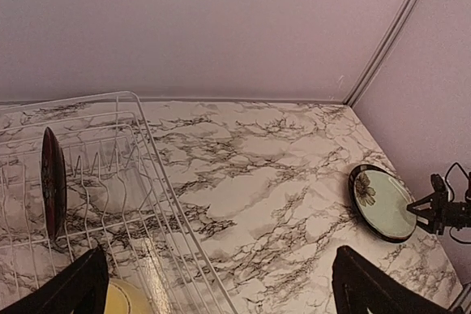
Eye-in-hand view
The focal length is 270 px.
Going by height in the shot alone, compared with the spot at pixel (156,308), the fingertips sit higher.
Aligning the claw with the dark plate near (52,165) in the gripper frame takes 19.6 cm left and 7.4 cm down.
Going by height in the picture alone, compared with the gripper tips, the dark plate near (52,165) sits higher.
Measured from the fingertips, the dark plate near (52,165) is 27.0 cm away.
